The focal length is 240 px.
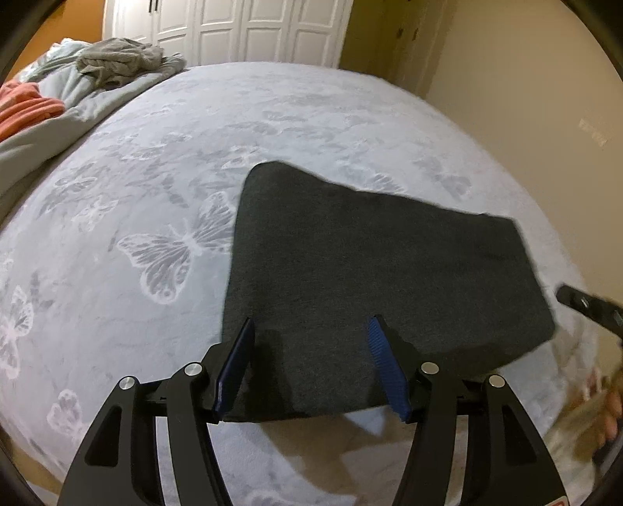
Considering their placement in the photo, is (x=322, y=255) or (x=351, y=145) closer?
(x=322, y=255)

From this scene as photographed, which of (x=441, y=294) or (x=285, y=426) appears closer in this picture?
(x=285, y=426)

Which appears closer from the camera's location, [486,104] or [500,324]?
[500,324]

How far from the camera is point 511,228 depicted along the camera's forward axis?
0.893 ft

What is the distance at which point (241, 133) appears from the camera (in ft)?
1.097

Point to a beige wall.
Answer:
(525, 97)

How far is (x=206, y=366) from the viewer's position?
7.7 cm

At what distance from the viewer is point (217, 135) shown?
327mm

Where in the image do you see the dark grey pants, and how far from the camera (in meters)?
[373, 272], 0.180 meters

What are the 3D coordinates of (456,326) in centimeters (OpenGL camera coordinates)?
(11.2, -5.2, -16.0)

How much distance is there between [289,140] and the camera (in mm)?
330

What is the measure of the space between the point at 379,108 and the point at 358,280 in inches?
23.45

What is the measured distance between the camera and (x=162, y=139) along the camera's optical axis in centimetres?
31.4

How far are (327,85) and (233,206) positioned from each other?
27.93 inches

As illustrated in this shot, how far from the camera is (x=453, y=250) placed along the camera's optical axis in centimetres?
21.3

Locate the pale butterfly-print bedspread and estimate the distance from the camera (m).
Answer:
(175,187), 0.235 m

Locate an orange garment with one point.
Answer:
[27,104]

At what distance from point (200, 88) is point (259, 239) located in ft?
2.369

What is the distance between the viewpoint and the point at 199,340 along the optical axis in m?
0.139

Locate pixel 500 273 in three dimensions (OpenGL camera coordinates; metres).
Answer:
(0.206, -0.014, -0.207)

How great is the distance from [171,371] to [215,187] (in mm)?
193
